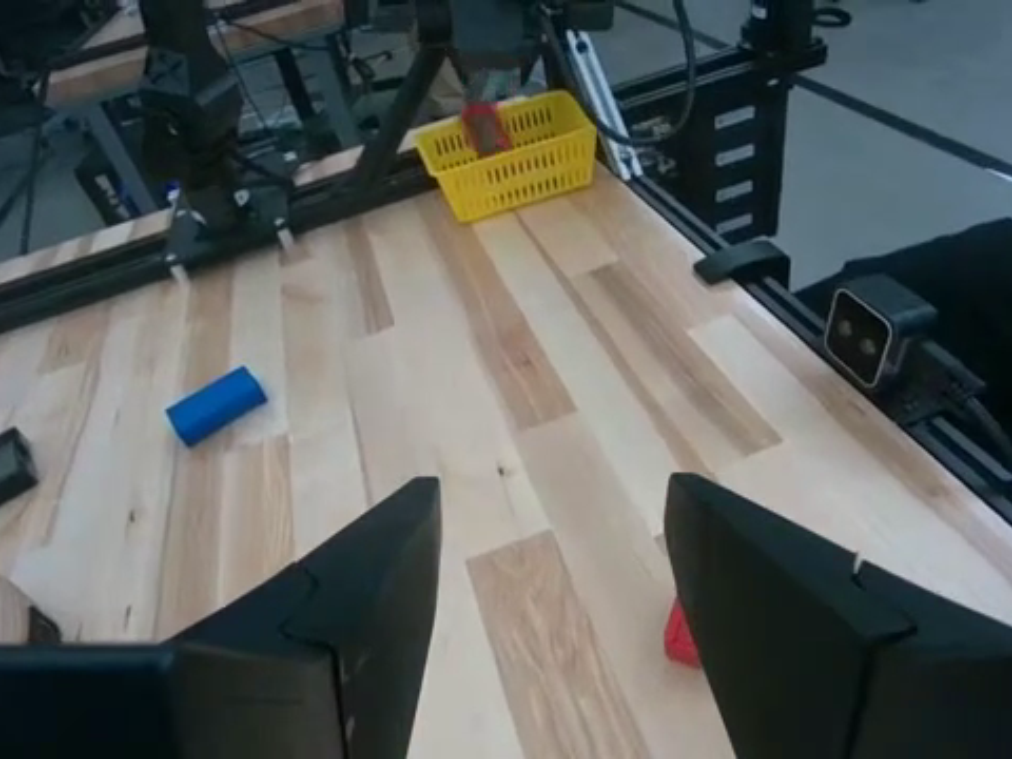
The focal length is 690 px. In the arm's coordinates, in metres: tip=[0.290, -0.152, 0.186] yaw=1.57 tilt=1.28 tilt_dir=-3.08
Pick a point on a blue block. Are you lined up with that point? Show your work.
Blue block: at (216, 405)
Spot straight below the gripper: below the image
Error right in the image ≈ -0.242 m
Error up in the image ≈ 0.288 m
Image right, in the arm's axes = (cos(yaw), sin(yaw)) = (cos(1.57), sin(1.57)) = (0.001, 1.000)
Image up, in the arm's axes = (-sin(yaw), cos(yaw)) = (-1.000, 0.001)
Move = error right * image right + error up * image up = -0.242 * (0.001, 1.000) + 0.288 * (-1.000, 0.001) = (-0.288, -0.242) m
Target = tip + move = (0.290, -0.152) + (-0.288, -0.242) = (0.002, -0.394) m
Distance to move = sqrt((-0.288)^2 + (-0.242)^2) = 0.376 m
Lined up (within 0.02 m)? 0.376 >= 0.02, so no
